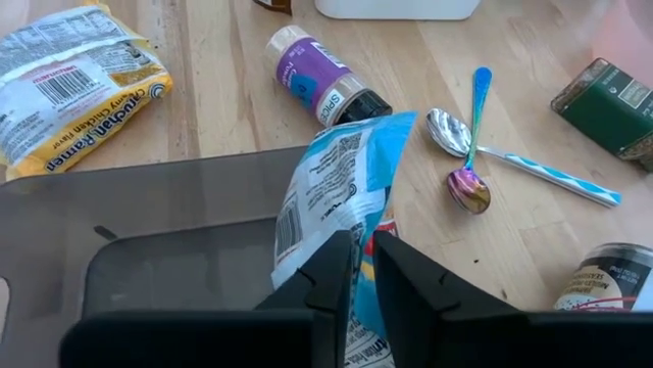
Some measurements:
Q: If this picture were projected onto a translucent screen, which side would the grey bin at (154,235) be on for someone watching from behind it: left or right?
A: Right.
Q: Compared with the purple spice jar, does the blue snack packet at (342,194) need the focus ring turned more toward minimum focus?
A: Yes.
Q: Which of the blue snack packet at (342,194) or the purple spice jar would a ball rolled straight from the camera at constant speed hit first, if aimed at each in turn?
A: The blue snack packet.
